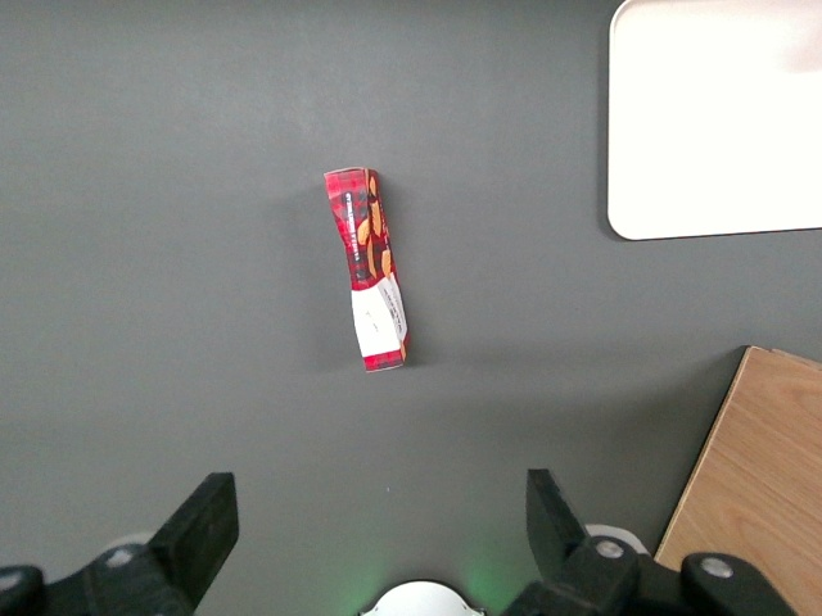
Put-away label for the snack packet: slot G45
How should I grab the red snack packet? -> Close the fingers gently across its narrow width so you don't crush what's inside.
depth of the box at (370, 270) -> 52.2 centimetres
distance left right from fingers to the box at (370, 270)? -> Left by 3.2 centimetres
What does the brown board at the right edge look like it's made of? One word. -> Wood
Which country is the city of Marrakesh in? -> Morocco
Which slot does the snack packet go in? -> It goes in slot G45.
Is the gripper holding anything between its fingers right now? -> No, it's empty
